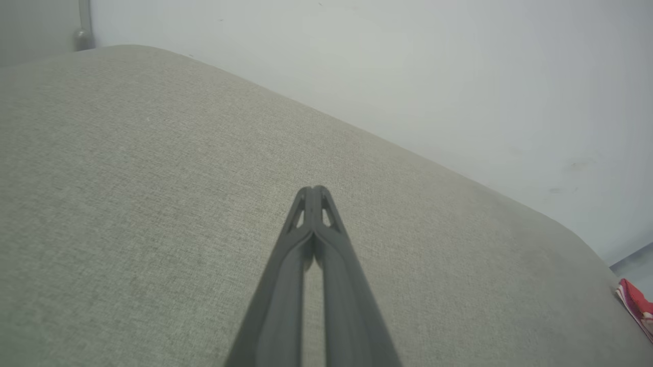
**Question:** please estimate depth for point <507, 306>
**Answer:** 26.7 centimeters

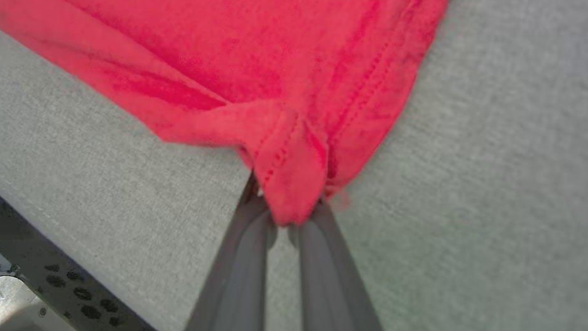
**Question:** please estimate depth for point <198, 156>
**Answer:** 13.0 centimeters

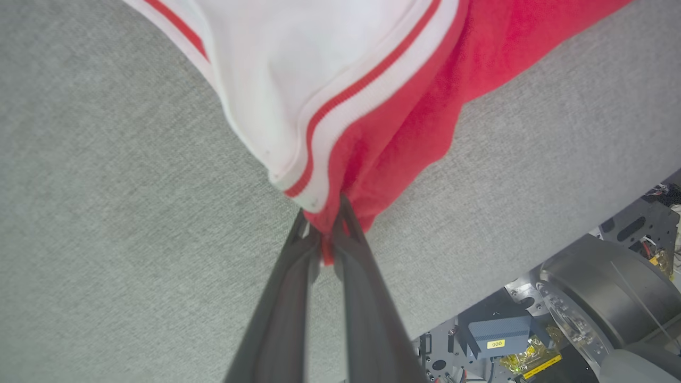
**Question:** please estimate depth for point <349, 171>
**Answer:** 11.5 centimeters

